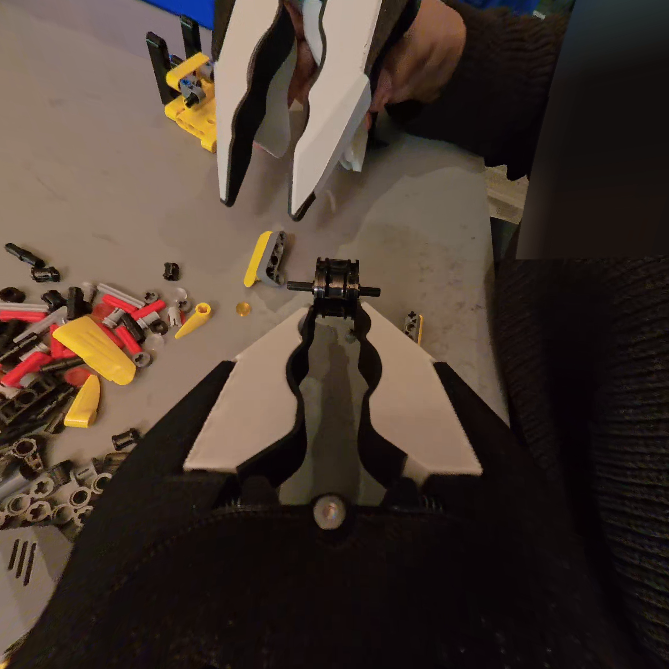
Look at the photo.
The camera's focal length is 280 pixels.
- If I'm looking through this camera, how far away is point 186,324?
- About 146 millimetres
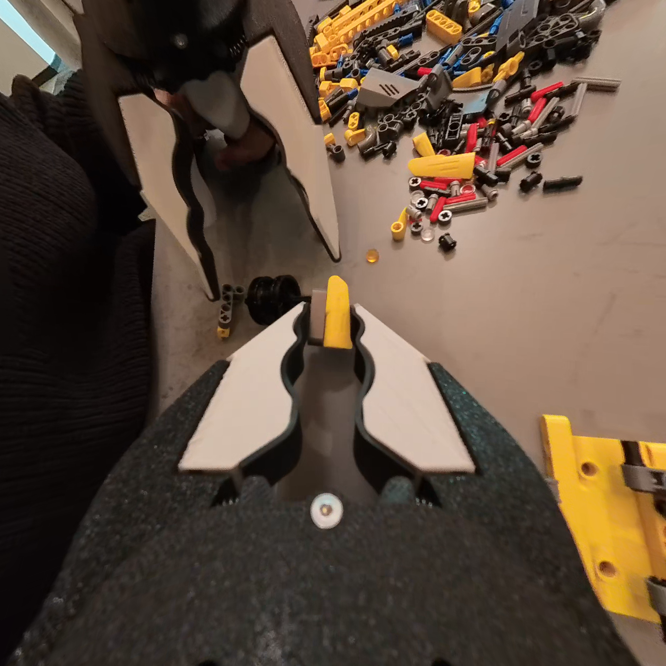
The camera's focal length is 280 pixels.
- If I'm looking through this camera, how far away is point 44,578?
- About 136 millimetres
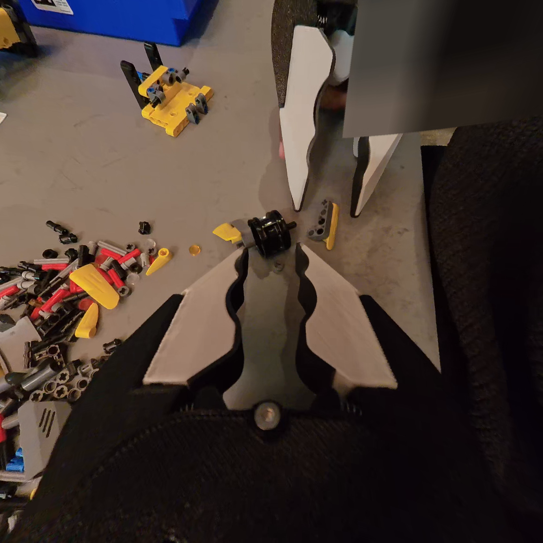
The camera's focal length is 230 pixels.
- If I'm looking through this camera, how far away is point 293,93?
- About 140 millimetres
